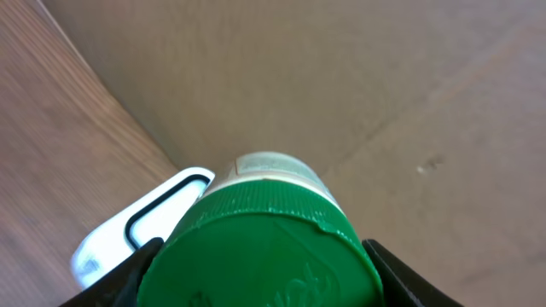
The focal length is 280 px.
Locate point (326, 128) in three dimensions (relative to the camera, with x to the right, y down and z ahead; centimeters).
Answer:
(4.9, -2.1, 24.3)

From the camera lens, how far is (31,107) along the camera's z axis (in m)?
0.301

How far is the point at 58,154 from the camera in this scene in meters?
0.287

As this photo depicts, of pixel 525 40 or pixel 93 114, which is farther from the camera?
pixel 93 114

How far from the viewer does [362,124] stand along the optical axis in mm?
225

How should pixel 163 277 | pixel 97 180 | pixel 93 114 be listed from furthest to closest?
pixel 93 114 > pixel 97 180 > pixel 163 277

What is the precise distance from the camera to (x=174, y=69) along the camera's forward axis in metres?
0.316

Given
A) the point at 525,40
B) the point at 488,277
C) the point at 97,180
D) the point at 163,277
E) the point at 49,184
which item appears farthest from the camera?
the point at 97,180

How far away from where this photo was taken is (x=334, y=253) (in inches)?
2.63

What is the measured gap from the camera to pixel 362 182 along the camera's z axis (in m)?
0.244

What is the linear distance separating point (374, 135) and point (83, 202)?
28.2cm

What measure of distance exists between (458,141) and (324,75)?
0.360 ft

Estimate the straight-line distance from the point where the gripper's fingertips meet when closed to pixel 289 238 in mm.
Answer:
32

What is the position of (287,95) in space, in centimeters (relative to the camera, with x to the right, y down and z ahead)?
(1.5, -5.1, 25.2)

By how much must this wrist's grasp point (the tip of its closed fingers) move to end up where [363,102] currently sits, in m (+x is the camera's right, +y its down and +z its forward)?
(0.073, -0.074, 0.124)

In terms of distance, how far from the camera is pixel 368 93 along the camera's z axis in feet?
0.703

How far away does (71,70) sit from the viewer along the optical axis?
0.359 meters

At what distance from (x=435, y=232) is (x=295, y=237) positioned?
211mm

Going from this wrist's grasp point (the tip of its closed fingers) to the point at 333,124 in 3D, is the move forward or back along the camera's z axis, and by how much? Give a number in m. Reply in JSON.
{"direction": "forward", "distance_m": 0.143}

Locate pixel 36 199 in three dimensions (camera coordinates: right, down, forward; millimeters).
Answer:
(-216, 43, 252)

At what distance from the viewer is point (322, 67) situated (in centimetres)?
22.6

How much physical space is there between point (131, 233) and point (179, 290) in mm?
177

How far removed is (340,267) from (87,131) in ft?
1.134

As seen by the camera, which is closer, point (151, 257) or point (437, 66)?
point (151, 257)

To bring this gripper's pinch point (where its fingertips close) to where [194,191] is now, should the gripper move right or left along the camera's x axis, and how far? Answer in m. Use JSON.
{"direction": "left", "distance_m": 0.069}

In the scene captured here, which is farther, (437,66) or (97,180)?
(97,180)

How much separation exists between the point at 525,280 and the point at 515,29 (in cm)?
18.0
